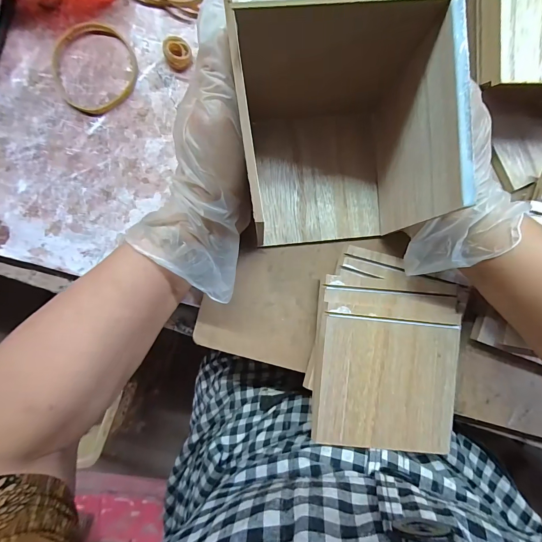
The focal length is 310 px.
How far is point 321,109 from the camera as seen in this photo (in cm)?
24.4

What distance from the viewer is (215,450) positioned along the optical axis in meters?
0.30

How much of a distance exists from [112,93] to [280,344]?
242mm

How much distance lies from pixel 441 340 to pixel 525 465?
75.0 centimetres

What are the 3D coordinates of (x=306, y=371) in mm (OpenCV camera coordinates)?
(29, 81, 249)

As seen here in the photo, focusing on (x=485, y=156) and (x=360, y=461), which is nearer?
(x=485, y=156)

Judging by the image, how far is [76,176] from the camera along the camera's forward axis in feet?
0.82

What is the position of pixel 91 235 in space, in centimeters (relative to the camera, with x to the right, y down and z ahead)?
(-14.8, -2.9, 25.4)

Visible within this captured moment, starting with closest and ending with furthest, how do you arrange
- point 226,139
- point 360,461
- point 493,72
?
1. point 226,139
2. point 493,72
3. point 360,461

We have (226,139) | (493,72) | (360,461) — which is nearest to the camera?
(226,139)

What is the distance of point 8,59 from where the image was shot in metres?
0.25

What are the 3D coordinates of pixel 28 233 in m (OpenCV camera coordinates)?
(-0.198, -0.030, 0.253)

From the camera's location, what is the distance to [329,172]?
0.25m

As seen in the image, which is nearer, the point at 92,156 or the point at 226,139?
the point at 226,139

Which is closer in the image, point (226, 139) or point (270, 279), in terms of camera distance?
point (226, 139)

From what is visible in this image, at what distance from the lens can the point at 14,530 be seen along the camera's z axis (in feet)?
0.49

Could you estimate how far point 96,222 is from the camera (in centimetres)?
25.2

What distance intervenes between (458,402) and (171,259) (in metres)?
0.25

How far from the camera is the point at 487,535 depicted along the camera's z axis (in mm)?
149

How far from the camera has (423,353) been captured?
238mm

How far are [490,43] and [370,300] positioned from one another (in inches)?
7.32

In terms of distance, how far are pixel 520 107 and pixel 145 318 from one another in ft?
1.06

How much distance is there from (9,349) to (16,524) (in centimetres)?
9.1
